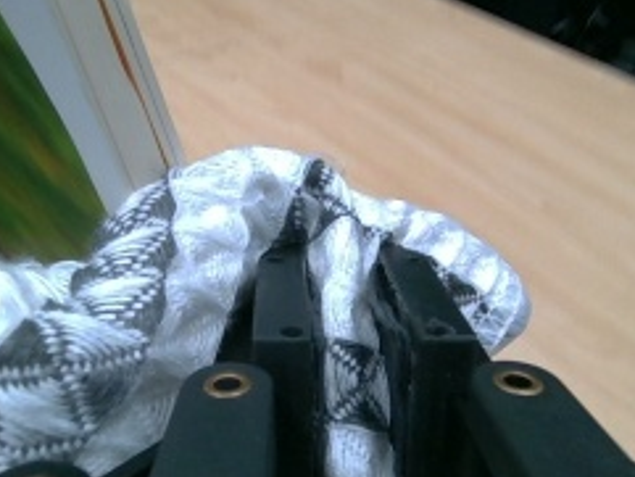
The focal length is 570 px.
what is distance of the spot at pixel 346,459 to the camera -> It's roughly 80 mm from the lens.
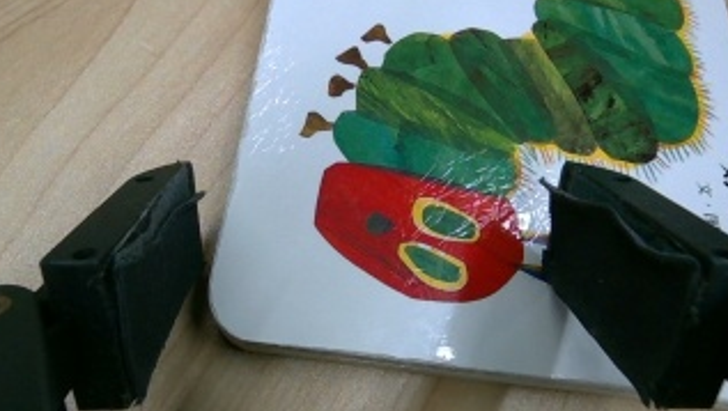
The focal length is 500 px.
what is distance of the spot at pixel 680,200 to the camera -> It's roughly 114 mm from the lens.
